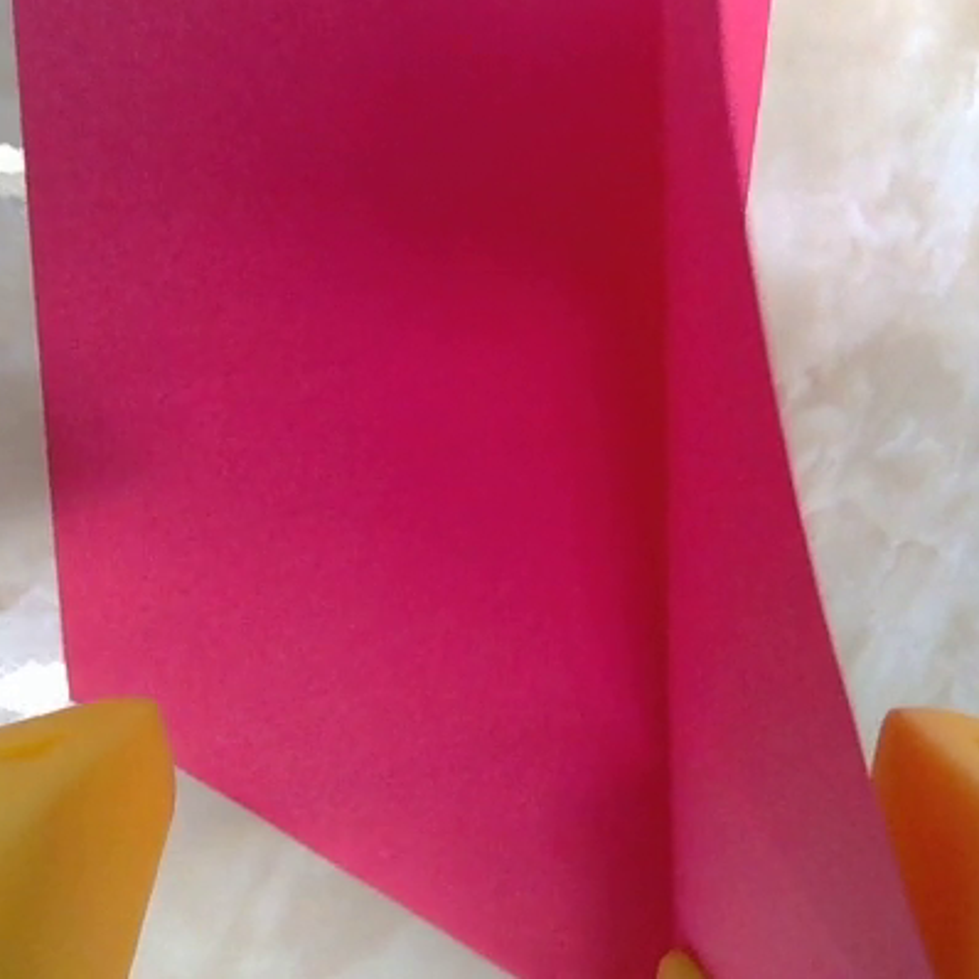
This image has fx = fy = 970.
From the fingertips, the distance to the paper at pixel [424, 498] comes to 5.4 cm.
